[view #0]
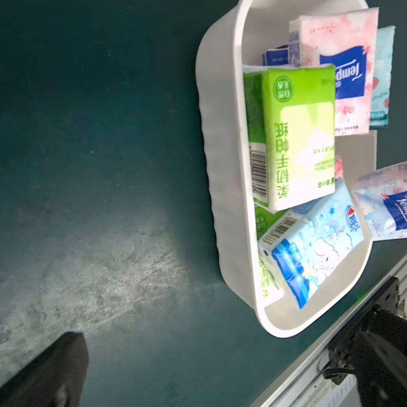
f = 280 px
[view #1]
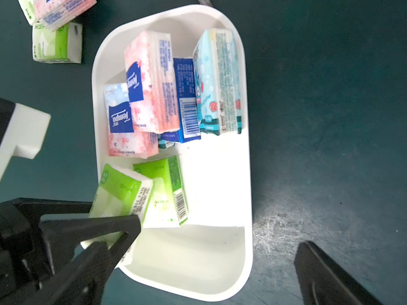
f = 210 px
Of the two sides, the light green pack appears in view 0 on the right.
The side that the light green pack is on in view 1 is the left.
